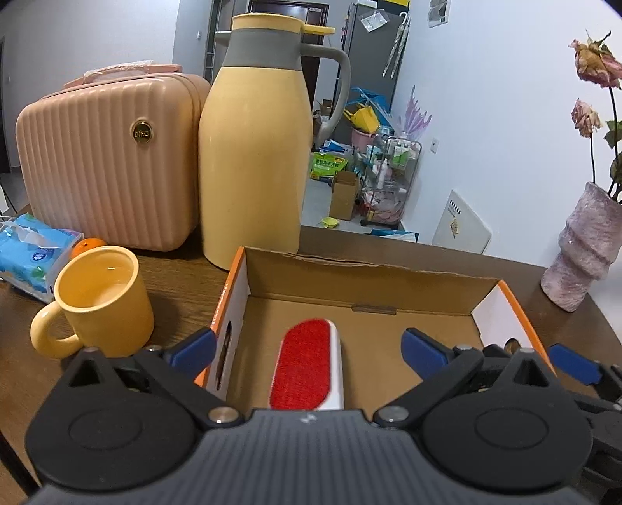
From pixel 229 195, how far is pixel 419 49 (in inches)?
93.47

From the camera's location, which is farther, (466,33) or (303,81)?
(466,33)

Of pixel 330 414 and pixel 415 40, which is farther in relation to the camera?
pixel 415 40

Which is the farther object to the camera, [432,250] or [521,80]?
[521,80]

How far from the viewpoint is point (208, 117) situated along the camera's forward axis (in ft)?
0.908

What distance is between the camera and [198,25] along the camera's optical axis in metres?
2.029

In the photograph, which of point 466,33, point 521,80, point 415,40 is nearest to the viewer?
point 521,80

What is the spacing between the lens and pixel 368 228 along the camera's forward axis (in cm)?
207.7

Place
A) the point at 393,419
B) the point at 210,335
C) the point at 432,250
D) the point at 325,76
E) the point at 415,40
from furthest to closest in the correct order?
the point at 325,76
the point at 415,40
the point at 432,250
the point at 210,335
the point at 393,419

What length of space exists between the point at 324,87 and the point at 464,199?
11.038 ft

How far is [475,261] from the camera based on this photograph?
1.606ft

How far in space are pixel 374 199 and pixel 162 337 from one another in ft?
6.277

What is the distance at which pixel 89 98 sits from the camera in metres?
0.224

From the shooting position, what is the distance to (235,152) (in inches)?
11.32

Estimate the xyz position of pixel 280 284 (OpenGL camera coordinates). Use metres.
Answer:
(-0.034, -0.028, -0.331)

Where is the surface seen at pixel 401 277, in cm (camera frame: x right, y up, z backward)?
(10.5, -2.1, -32.4)

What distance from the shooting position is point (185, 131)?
28.2cm

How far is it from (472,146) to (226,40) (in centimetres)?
129.4

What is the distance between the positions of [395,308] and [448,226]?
1156mm

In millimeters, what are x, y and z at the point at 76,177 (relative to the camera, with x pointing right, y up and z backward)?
(-309, 109, -281)

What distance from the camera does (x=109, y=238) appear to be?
0.343 metres

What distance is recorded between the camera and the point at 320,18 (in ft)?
10.445

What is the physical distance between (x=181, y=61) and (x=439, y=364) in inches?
113.93
